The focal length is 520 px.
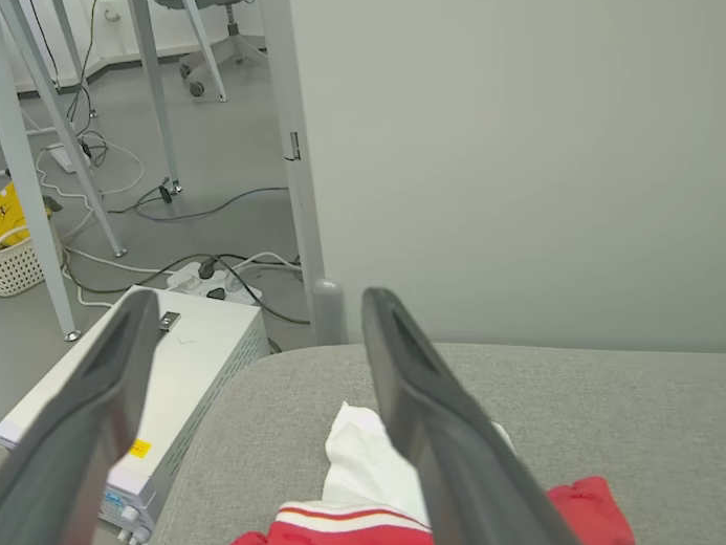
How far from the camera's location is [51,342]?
38.69 inches

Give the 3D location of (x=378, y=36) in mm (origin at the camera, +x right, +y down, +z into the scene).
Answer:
(14, -223, 496)

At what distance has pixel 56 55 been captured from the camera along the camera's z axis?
2.268 meters

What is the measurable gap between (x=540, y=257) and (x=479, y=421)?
0.576 metres

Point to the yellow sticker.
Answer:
(137, 450)

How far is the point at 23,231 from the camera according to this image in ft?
3.626

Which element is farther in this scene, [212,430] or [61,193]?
[61,193]

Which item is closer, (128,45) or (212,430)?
(212,430)

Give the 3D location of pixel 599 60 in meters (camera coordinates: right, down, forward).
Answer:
(0.200, -0.184, 0.493)

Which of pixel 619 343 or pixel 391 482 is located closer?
pixel 391 482

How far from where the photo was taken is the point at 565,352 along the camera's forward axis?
0.437 m

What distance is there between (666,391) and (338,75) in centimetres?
38.0

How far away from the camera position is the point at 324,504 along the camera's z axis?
0.945ft

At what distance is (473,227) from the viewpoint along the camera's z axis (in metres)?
0.615

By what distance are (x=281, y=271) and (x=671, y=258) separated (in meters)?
0.710

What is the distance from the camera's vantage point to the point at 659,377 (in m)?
0.402

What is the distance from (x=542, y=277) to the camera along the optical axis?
0.644 meters

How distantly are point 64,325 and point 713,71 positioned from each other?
1.052m

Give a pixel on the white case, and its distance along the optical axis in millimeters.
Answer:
(198,351), 702 millimeters
